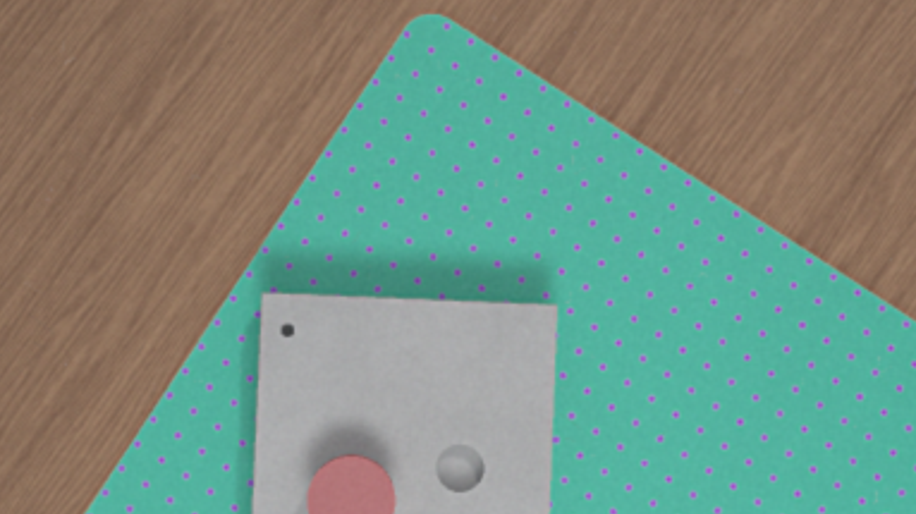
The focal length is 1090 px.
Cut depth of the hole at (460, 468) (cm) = 0.6
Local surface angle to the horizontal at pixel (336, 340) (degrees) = 0
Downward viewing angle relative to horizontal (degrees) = 83
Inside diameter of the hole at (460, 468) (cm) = 2.5
